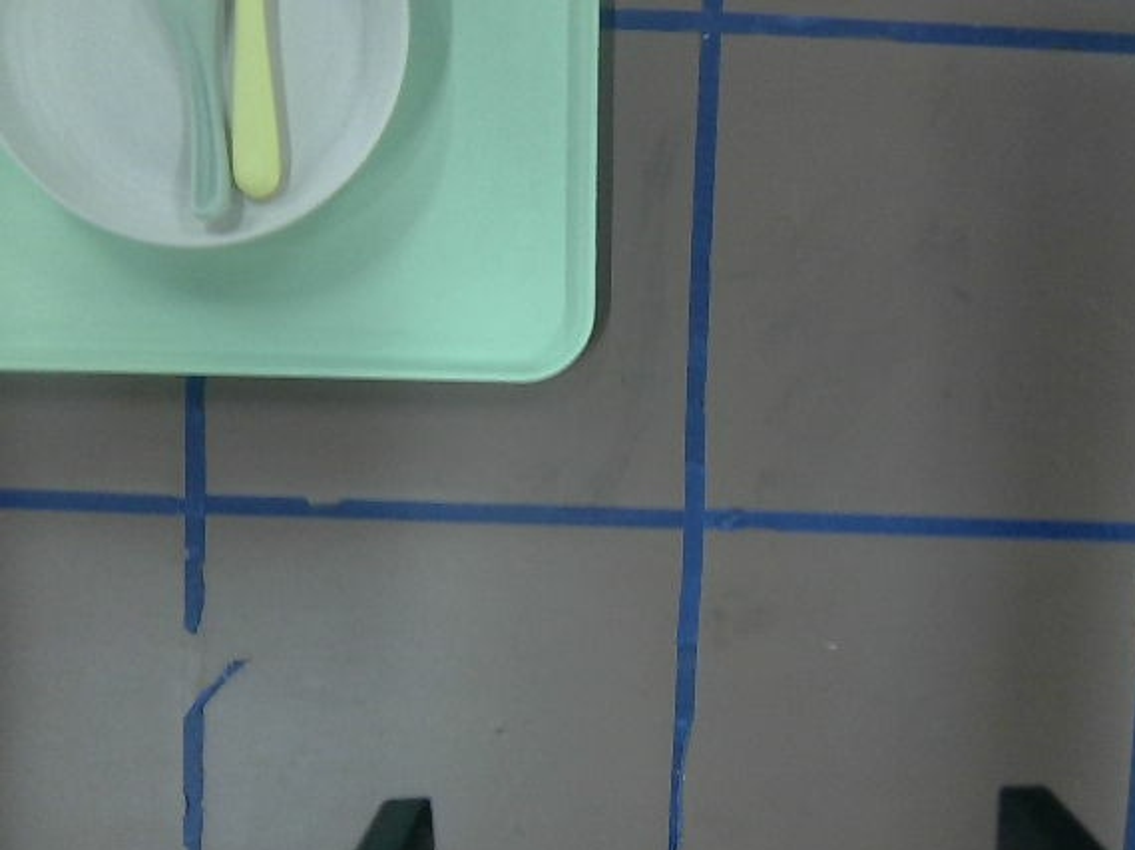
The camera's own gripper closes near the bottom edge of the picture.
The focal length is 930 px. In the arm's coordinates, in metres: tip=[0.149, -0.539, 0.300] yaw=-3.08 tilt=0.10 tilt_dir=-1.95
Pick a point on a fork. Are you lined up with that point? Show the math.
Fork: at (255, 102)
Where the gripper would land: (646, 586)
Offset right in the image: about -0.178 m
Offset up in the image: about 0.234 m
Image right, in the arm's axes = (cos(yaw), sin(yaw)) = (cos(-3.08), sin(-3.08)) = (-0.998, -0.062)
Image up, in the arm's axes = (-sin(yaw), cos(yaw)) = (0.062, -0.998)
Move = offset right * image right + offset up * image up = -0.178 * (-0.998, -0.062) + 0.234 * (0.062, -0.998) = (0.192, -0.222) m
Target = tip + move = (0.149, -0.539) + (0.192, -0.222) = (0.341, -0.761) m
Distance to move = sqrt(0.192^2 + (-0.222)^2) = 0.294 m
Lined up (within 0.02 m)? 0.294 >= 0.02, so no
